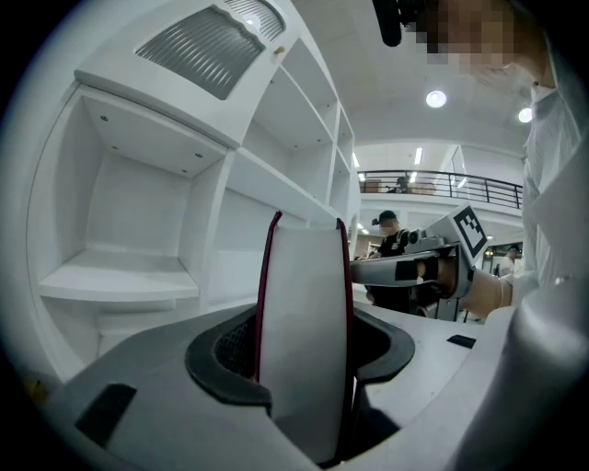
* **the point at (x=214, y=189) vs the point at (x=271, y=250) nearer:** point at (x=271, y=250)
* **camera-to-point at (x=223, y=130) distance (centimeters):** 17.3
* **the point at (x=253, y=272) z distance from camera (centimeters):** 59.0
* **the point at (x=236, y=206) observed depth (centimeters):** 48.6
